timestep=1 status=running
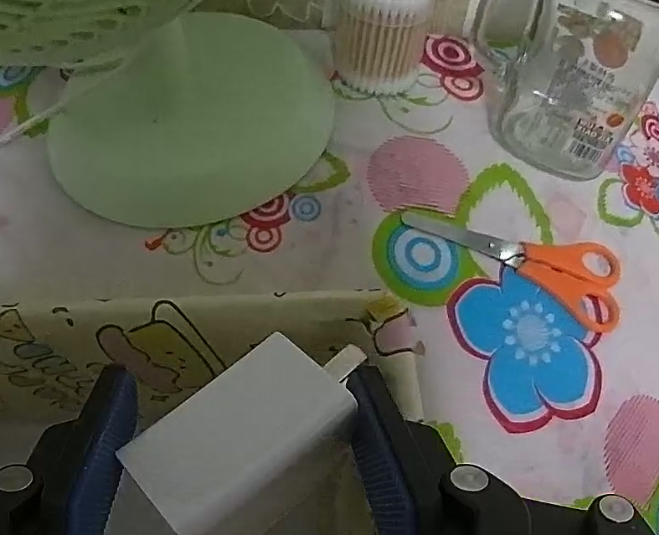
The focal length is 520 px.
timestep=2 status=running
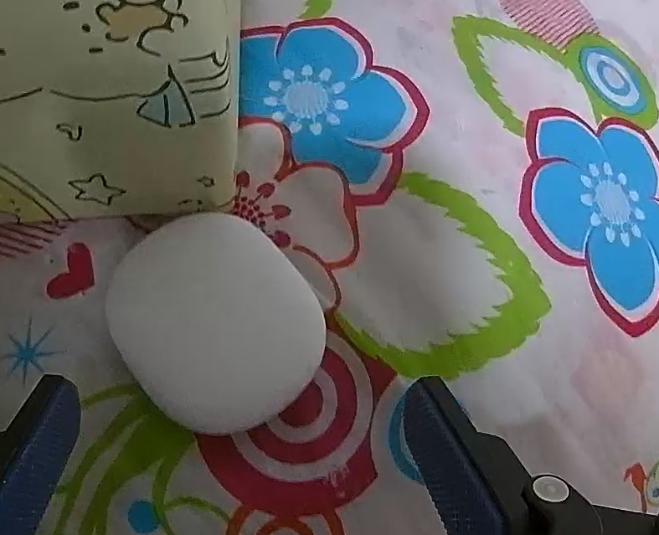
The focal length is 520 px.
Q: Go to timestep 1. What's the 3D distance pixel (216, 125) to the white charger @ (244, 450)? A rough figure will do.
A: ~21 centimeters
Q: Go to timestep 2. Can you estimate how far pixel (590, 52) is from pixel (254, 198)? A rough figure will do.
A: Close to 16 centimeters.
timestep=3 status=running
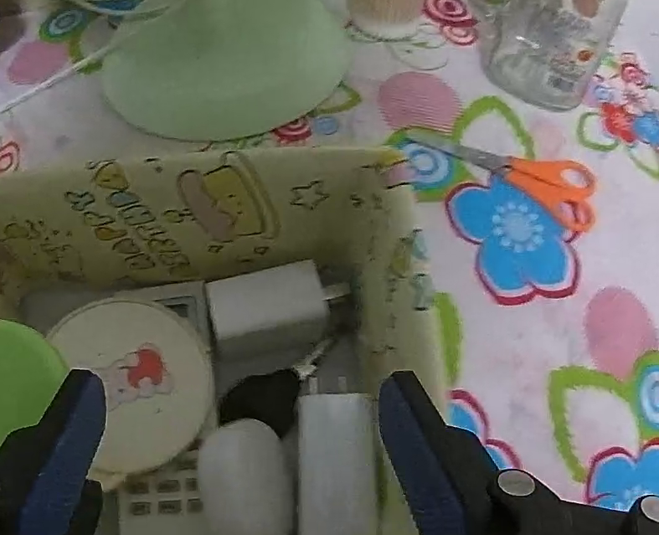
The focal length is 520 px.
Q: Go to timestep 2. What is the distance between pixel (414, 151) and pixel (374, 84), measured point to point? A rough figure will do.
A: ~3 centimeters
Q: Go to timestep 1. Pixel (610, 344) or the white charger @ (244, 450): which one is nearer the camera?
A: The white charger @ (244, 450) is in front.
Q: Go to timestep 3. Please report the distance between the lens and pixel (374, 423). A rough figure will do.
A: Its depth is about 18 centimeters.
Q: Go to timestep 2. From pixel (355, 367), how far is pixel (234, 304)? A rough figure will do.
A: Somewhere around 4 centimeters.
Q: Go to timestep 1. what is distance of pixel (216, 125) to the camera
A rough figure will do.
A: 26 centimeters, roughly.
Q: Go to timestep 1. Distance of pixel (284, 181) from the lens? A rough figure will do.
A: About 27 centimeters.
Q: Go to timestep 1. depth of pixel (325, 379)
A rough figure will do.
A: Depth: 10 centimeters.
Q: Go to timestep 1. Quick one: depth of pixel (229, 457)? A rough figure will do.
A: Its depth is about 9 centimeters.
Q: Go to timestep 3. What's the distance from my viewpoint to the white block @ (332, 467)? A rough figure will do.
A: About 17 centimeters from the camera.
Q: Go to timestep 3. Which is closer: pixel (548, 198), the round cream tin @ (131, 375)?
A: Closer: the round cream tin @ (131, 375)
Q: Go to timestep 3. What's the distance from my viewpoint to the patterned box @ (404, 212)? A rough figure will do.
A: Roughly 17 centimeters.
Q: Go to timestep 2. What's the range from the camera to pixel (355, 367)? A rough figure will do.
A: 13 centimeters from the camera.
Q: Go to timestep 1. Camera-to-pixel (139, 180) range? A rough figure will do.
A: 25 centimeters or so.
